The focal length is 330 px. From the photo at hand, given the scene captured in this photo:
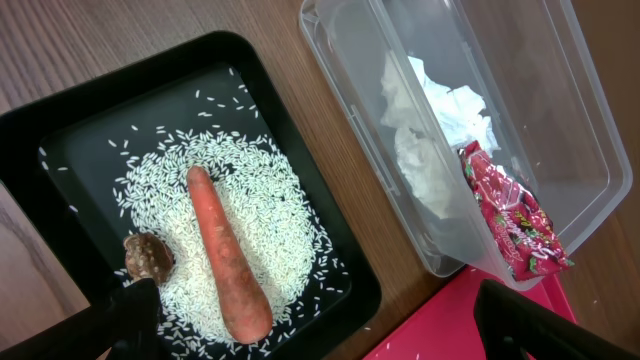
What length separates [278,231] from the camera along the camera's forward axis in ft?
0.966

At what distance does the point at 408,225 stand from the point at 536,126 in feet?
0.618

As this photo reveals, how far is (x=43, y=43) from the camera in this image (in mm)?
240

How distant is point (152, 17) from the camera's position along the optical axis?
0.870 ft

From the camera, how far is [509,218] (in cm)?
29.3

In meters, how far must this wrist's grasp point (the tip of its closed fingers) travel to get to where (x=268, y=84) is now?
0.201

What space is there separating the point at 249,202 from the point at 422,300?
21.7 centimetres

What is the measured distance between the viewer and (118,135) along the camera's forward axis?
254 millimetres

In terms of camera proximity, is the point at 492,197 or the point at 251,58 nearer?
the point at 251,58

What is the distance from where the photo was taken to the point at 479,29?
35.8cm

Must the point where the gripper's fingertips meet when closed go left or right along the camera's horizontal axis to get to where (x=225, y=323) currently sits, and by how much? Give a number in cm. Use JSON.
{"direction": "left", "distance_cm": 7.4}

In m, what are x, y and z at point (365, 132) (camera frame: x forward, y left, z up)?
(0.323, -0.045, 0.048)

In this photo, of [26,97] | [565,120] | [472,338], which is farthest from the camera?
[472,338]

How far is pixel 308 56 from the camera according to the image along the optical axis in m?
0.313

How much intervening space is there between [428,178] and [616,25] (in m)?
0.365

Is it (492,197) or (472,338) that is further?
(472,338)

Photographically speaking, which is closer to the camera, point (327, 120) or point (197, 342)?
point (197, 342)

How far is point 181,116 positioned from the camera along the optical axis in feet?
0.884

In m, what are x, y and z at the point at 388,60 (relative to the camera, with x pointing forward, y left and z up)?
(0.244, -0.051, 0.091)

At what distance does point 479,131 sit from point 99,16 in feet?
1.151

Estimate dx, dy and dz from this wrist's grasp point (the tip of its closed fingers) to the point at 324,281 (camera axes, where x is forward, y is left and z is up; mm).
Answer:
(215, -5, -63)

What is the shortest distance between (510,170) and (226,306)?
355 millimetres

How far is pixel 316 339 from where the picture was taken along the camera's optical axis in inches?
11.37

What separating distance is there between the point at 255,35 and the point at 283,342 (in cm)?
28.2

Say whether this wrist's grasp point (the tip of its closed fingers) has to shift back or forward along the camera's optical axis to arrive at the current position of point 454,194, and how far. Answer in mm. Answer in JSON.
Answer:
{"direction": "forward", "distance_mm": 165}

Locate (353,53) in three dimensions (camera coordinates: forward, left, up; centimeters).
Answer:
(29.4, -3.0, 11.5)

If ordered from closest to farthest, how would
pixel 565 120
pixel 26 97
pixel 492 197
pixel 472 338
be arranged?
1. pixel 26 97
2. pixel 492 197
3. pixel 565 120
4. pixel 472 338
